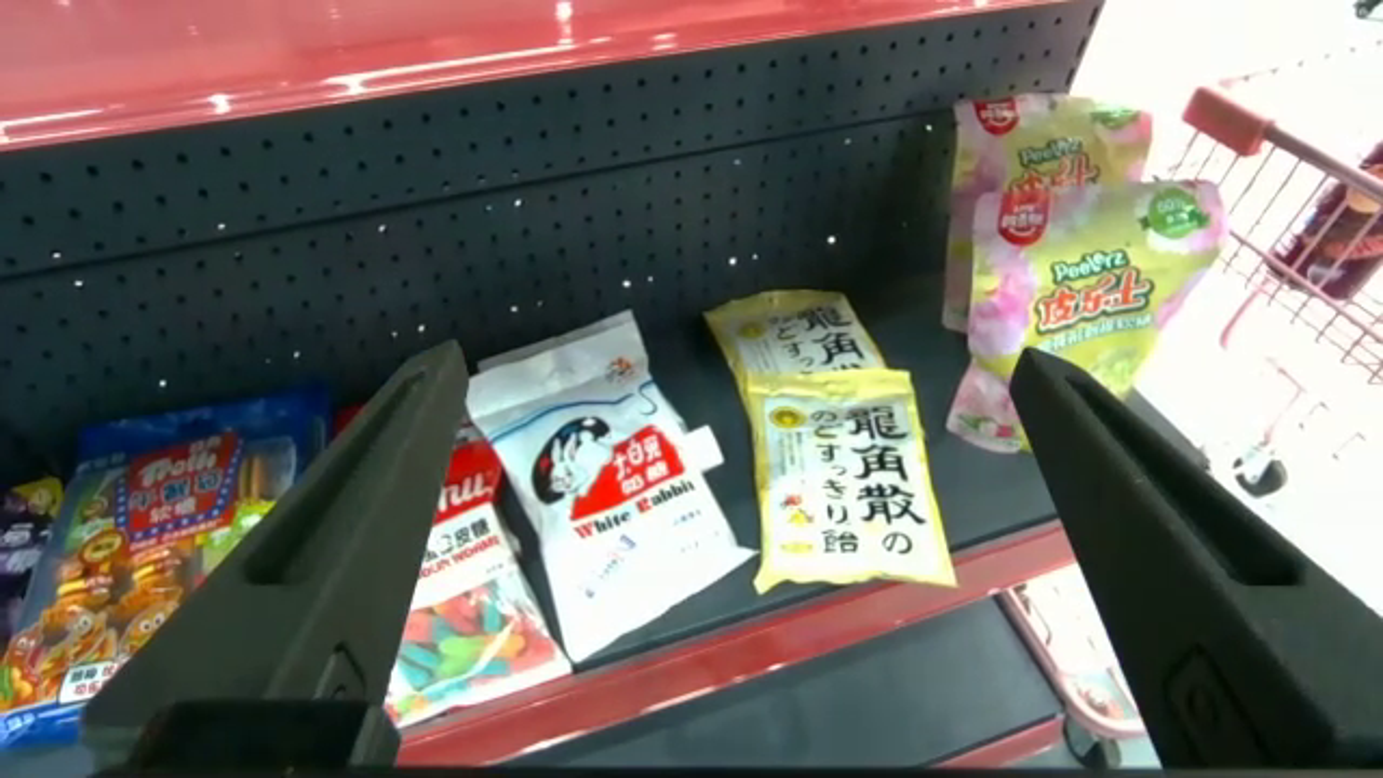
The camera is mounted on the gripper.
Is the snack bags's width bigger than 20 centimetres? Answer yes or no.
no
